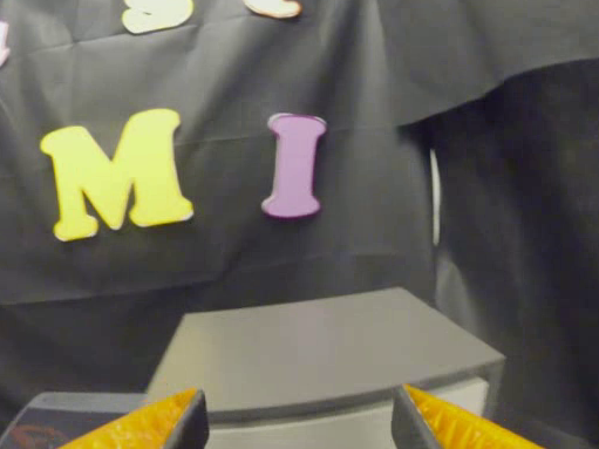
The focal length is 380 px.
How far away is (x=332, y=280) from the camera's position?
39.12 inches

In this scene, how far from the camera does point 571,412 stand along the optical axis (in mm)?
514

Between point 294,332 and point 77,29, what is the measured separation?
1.035 m

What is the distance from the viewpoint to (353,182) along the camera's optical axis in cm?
97.6

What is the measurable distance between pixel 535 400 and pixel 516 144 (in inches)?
24.77

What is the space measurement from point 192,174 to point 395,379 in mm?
730

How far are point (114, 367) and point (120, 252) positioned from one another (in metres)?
0.376

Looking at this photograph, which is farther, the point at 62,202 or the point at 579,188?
the point at 62,202

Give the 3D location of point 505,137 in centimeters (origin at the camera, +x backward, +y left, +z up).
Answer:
(-64.0, -39.9, 20.0)

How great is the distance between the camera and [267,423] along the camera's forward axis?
30.4 centimetres

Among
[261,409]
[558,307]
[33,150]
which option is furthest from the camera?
[33,150]

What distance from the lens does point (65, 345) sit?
0.842 meters

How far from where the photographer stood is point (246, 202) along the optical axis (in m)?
0.927

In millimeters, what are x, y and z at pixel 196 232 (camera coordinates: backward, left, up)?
(-904, 253, -21)

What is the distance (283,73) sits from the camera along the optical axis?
91.3 cm

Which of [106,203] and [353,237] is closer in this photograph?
[106,203]

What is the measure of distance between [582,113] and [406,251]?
603mm

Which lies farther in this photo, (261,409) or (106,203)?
(106,203)

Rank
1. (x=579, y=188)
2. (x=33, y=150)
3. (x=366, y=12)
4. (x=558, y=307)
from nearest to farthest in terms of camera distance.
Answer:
(x=579, y=188) < (x=558, y=307) < (x=33, y=150) < (x=366, y=12)

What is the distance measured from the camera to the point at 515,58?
45.8 cm

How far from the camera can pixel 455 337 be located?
0.401 meters

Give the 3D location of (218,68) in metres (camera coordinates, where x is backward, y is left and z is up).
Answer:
(-0.862, 0.204, 0.453)

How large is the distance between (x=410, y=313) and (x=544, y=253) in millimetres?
329
